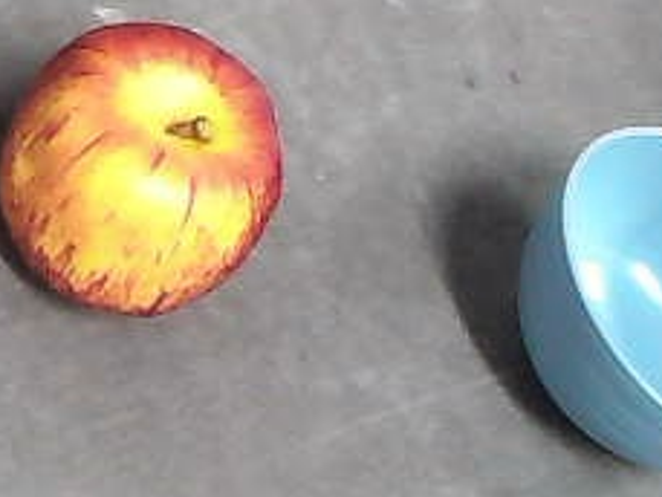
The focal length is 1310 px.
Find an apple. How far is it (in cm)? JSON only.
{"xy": [143, 148], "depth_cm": 32.6}
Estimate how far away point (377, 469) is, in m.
0.396
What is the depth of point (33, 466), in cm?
34.3
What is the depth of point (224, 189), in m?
0.333
